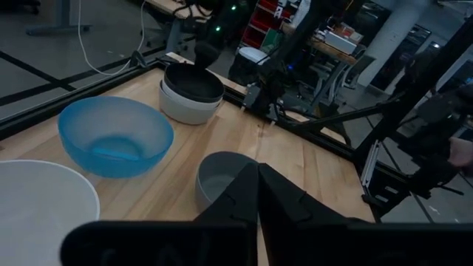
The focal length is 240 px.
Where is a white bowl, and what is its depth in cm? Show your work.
Pixel: (185, 107)
Edge pixels: (158, 100), (210, 117)
Size in the image = √((210 − 158)² + (117 − 100)²) = 55 px
True size ≈ 13.1 cm
Distance = focal length × true size / size in the image = 240 × 13.1 / 55 = 57.2 cm
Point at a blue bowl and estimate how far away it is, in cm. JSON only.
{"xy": [114, 135], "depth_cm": 45.4}
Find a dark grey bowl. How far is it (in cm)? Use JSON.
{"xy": [222, 177], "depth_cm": 46.7}
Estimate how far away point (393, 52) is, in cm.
473.7
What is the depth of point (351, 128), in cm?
335.0
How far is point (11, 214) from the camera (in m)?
0.276
